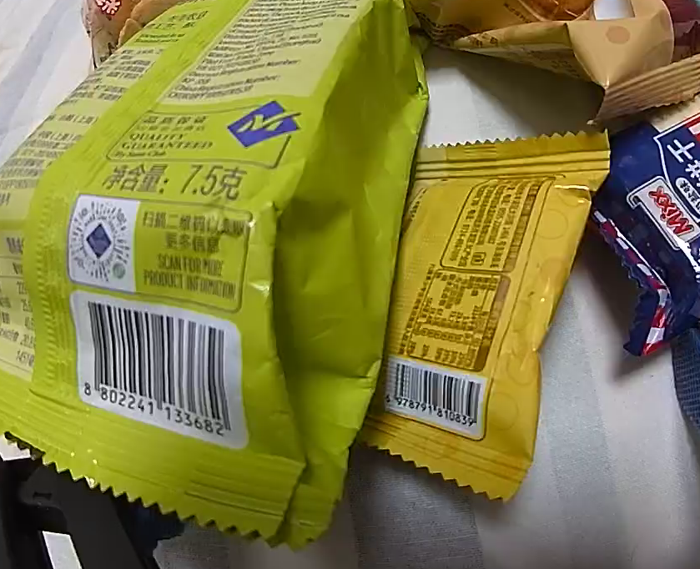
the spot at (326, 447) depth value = 7.4 cm.
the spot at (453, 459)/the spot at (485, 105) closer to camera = The spot at (453, 459).
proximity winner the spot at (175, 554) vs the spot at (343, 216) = The spot at (343, 216).
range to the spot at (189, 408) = 6.6 cm.
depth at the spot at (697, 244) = 8.5 cm.
